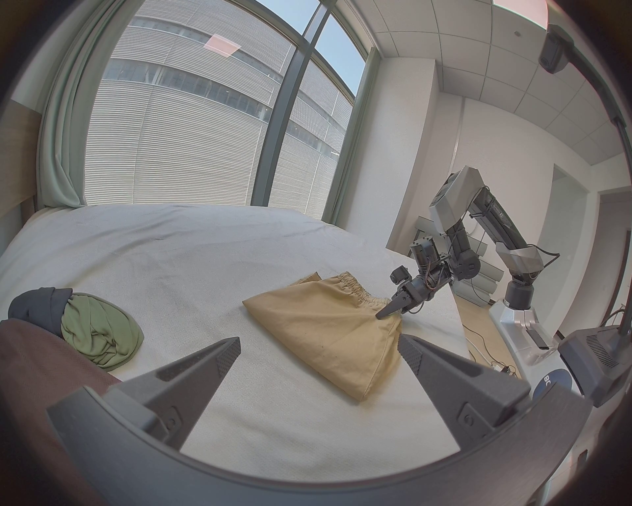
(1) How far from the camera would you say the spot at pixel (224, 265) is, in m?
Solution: About 0.402 meters.
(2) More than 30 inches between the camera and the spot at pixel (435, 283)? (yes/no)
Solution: No.
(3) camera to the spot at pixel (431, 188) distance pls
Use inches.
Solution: About 82.6 inches.
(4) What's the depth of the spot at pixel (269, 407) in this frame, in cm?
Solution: About 15.1 centimeters.
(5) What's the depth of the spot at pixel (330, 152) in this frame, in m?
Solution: About 1.874 meters.
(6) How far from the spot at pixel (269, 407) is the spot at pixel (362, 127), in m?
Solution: About 2.482 meters.
